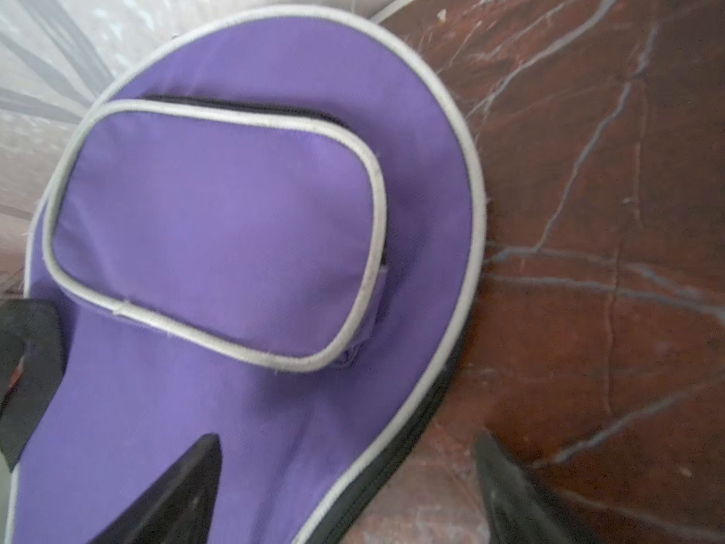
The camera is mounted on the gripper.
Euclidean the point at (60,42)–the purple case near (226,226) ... 0.169 m
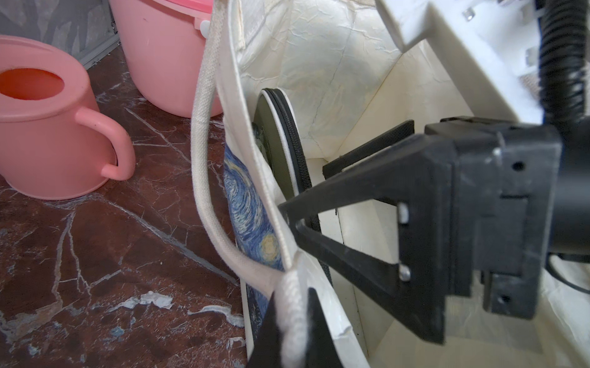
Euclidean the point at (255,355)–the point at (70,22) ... 0.590 m
